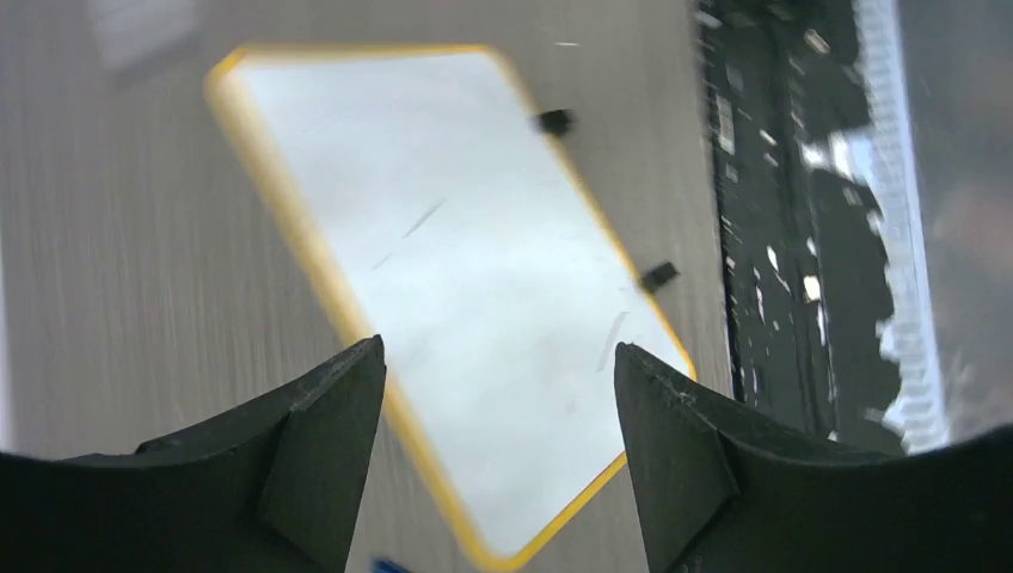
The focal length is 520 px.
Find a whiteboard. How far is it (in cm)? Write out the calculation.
Pixel: (462, 257)
Endpoints: (340, 48), (597, 490)
Apparent size = sqrt((597 - 340)^2 + (490 - 48)^2) = 511 px
Real size ≈ 29.7 cm
Depth = focal length * real size / apparent size = 520 * 29.7 / 511 = 30.2 cm
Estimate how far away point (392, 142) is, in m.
0.310
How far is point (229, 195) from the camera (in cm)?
47.8
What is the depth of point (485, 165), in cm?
35.1
